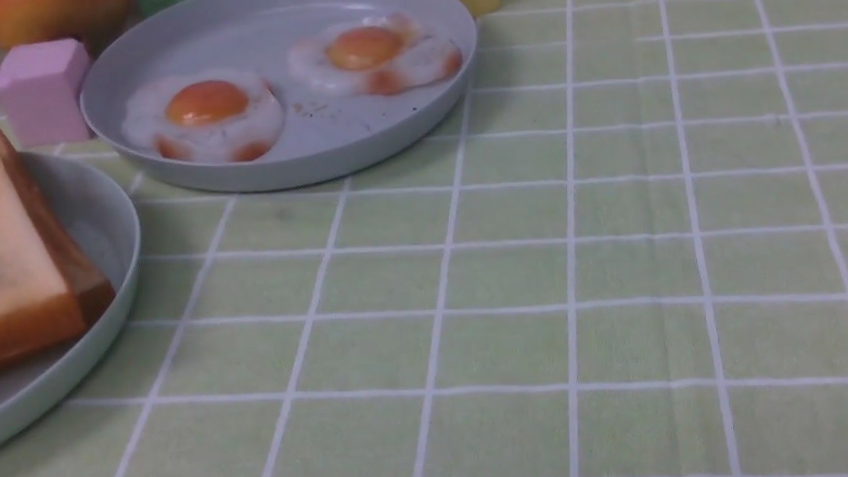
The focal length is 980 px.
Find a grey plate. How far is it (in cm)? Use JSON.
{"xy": [236, 25], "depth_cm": 54.2}
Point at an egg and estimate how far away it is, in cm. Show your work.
Pixel: (382, 55)
Edge pixels: (290, 70), (455, 44)
Apparent size = √((455 − 290)² + (70 − 44)²) = 167 px
Real size ≈ 8.5 cm
Depth = focal length × real size / apparent size = 980 × 8.5 / 167 = 49.9 cm
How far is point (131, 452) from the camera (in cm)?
32.7
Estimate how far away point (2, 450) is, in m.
0.333
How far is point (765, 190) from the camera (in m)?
0.399
